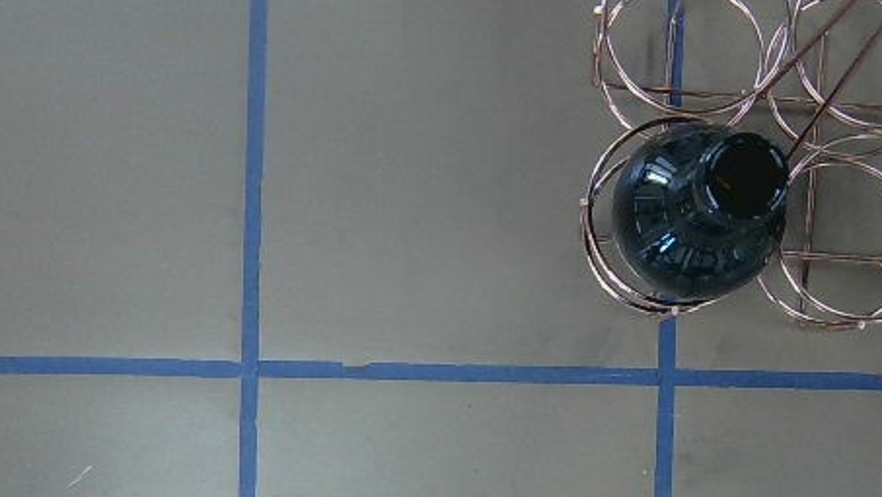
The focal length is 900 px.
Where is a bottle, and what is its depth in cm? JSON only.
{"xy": [701, 191], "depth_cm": 27.4}
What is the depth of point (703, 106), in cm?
52.3
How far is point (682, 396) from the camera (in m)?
0.528
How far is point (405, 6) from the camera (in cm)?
52.3
